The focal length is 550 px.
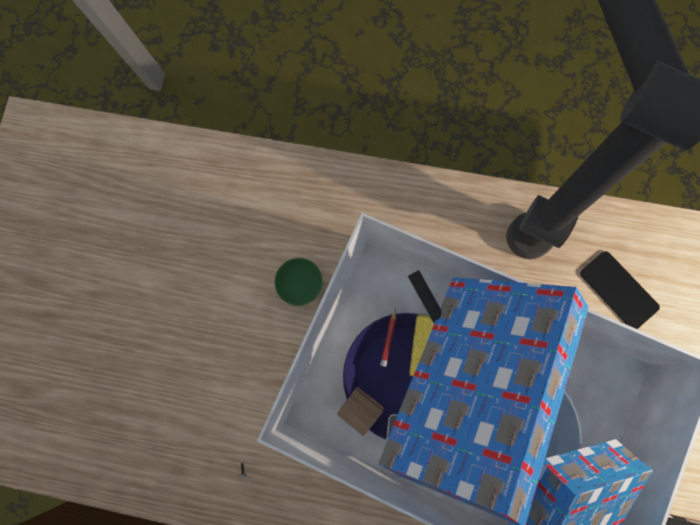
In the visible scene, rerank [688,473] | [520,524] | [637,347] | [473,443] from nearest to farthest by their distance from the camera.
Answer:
[520,524] < [473,443] < [637,347] < [688,473]

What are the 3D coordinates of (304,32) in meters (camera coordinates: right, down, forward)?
(-0.173, -0.863, 2.078)

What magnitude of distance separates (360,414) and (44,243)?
75.4 cm

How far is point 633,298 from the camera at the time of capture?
3.520 ft

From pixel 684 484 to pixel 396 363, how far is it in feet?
1.871

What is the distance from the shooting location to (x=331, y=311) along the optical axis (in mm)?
1044

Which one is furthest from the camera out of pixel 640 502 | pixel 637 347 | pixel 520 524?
pixel 637 347

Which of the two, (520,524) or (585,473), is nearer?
(520,524)

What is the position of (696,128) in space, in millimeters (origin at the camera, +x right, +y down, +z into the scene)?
(357, -138, 570)

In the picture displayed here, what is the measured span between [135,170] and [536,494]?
97.9 cm

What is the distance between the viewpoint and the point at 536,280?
1.097m

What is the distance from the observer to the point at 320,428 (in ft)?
3.509

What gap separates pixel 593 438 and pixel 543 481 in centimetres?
35.1

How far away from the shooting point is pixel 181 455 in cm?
107.8

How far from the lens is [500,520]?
40.33 inches

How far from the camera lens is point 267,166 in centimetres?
116.8

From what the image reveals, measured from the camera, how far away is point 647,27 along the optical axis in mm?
607

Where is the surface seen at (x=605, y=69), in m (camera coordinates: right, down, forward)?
(0.917, -0.694, 1.989)

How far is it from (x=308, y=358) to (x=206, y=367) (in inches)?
9.19

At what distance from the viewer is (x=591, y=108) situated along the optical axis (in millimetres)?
1967

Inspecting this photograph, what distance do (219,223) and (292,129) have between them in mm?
954

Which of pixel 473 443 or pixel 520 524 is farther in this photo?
pixel 473 443

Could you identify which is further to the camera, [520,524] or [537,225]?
[537,225]
